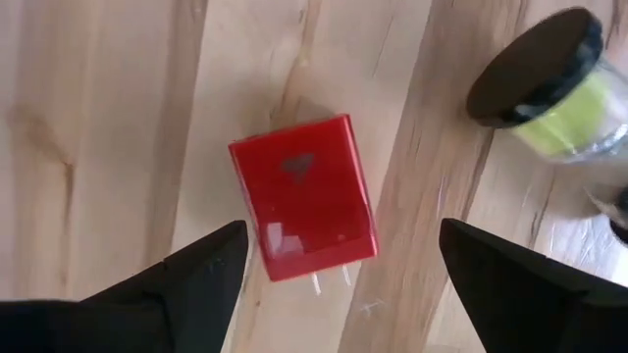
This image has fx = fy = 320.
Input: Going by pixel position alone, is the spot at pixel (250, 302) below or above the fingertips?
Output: below
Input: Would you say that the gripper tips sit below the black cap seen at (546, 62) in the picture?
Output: yes
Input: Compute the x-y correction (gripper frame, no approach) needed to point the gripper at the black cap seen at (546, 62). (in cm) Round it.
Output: right by 6 cm / up by 5 cm
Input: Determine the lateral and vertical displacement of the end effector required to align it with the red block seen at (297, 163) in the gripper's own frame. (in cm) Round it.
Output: left by 2 cm / up by 2 cm
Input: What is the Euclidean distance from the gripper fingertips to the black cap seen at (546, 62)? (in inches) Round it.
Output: 3 in
